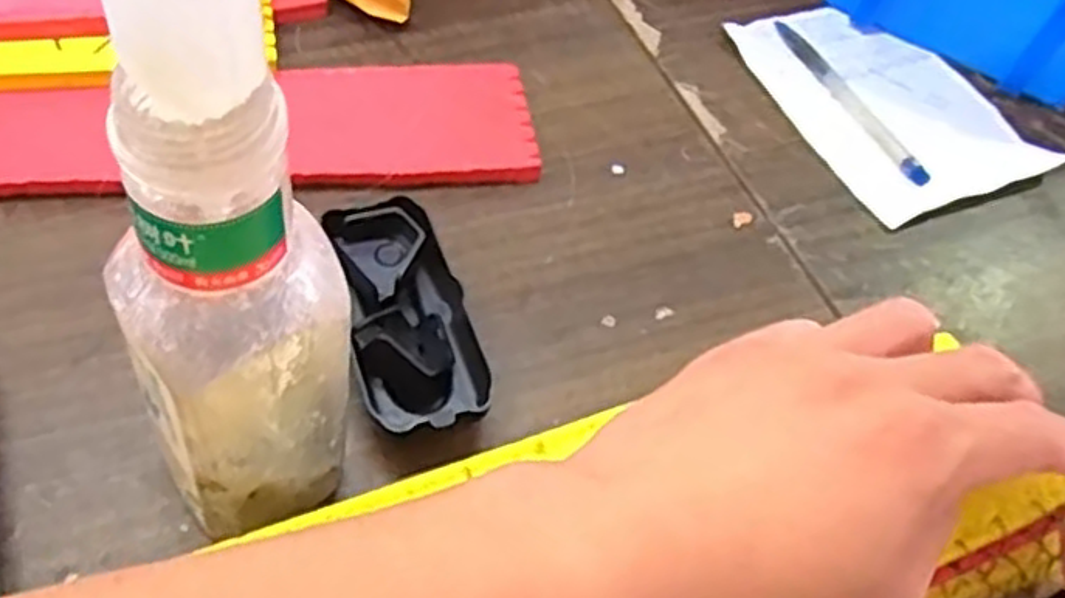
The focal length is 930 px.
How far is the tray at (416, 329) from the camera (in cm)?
39.4
